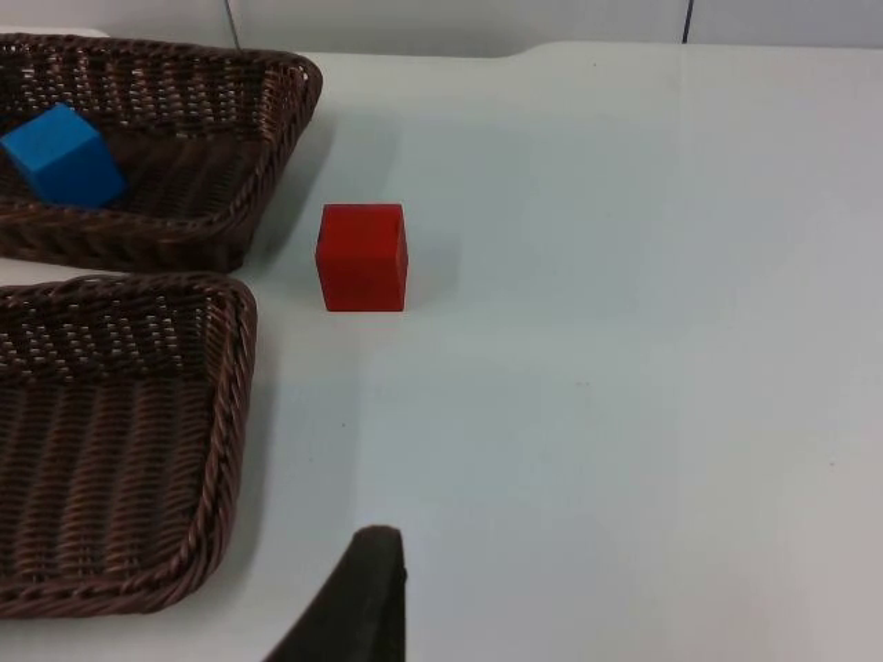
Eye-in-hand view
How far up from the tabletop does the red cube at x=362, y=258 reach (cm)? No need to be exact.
5 centimeters

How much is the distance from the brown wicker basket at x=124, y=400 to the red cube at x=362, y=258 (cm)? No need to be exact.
16 centimeters

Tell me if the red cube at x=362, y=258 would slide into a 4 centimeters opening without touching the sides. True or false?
false

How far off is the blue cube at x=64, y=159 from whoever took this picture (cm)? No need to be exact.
54 centimeters

